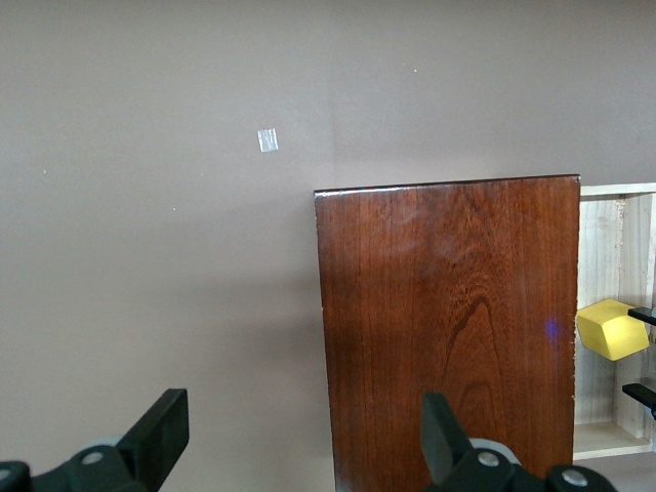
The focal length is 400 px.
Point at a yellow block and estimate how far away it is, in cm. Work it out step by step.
Location: (616, 335)
Edges: (600, 302), (622, 357)
Apparent size = sqrt((622 - 600)^2 + (357 - 302)^2) = 59 px
Actual size: about 6.8 cm
Depth = focal length * actual size / apparent size = 400 * 6.8 / 59 = 46.1 cm
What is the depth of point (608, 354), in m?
0.452
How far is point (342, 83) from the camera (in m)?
0.553
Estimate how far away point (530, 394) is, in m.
0.408
